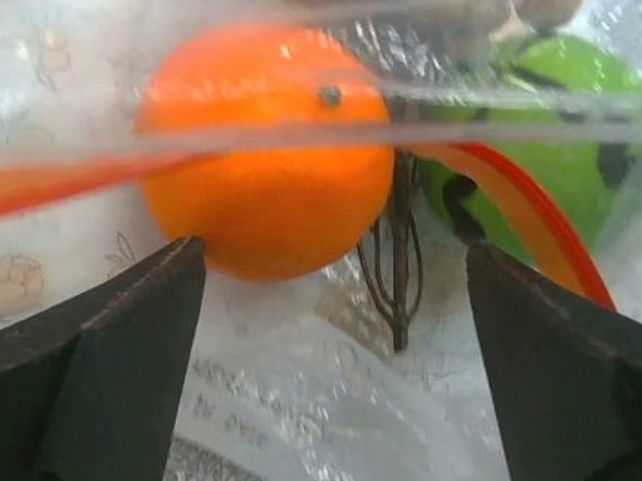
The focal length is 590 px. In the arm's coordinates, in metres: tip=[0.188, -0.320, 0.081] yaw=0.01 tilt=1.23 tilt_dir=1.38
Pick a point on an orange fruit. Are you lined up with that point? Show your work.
Orange fruit: pixel (277, 215)
Where the gripper would land if lowered straight down: (317, 260)
Gap right in the picture: about -0.015 m
Gap up in the picture: about 0.009 m
Picture right, in the arm's axes = (cos(yaw), sin(yaw)) = (cos(0.01), sin(0.01)) = (1.000, 0.010)
Picture up, in the arm's axes = (-sin(yaw), cos(yaw)) = (-0.010, 1.000)
Move = gap right * picture right + gap up * picture up = -0.015 * (1.000, 0.010) + 0.009 * (-0.010, 1.000) = (-0.015, 0.009) m
Target = tip + move = (0.188, -0.320) + (-0.015, 0.009) = (0.173, -0.311) m
Distance to move = sqrt((-0.015)^2 + 0.009^2) = 0.017 m
Lined up (within 0.02 m)? 0.017 < 0.02, so yes
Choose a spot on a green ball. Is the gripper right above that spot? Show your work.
Green ball: pixel (584, 174)
Where the gripper would land if lowered straight down: (317, 260)
Gap right in the picture: about 0.077 m
Gap up in the picture: about 0.029 m
Picture right, in the arm's axes = (cos(yaw), sin(yaw)) = (cos(0.01), sin(0.01)) = (1.000, 0.010)
Picture up, in the arm's axes = (-sin(yaw), cos(yaw)) = (-0.010, 1.000)
Move = gap right * picture right + gap up * picture up = 0.077 * (1.000, 0.010) + 0.029 * (-0.010, 1.000) = (0.077, 0.030) m
Target = tip + move = (0.188, -0.320) + (0.077, 0.030) = (0.265, -0.290) m
Distance to move = sqrt(0.077^2 + 0.030^2) = 0.083 m
Lined up (within 0.02 m)? 0.083 >= 0.02, so no
